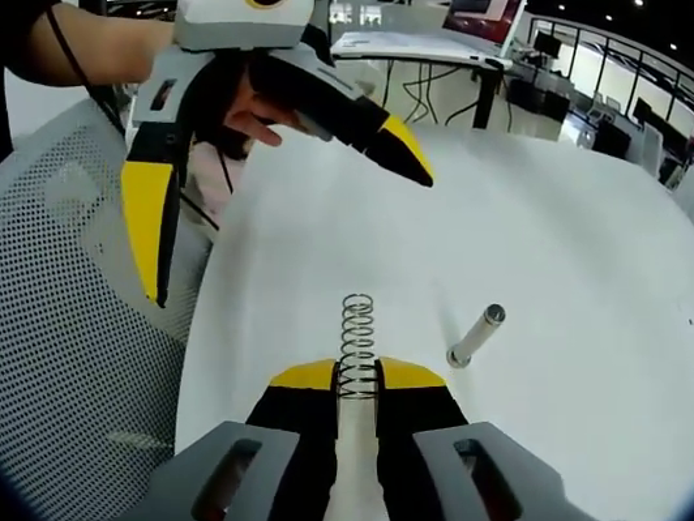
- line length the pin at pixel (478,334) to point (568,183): 405 millimetres
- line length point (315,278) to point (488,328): 131 millimetres
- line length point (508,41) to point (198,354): 507 millimetres
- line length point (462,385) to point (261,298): 154 millimetres
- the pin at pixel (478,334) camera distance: 140 millimetres
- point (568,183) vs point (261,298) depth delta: 147 millimetres
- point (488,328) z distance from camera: 130 millimetres
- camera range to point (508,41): 247 millimetres
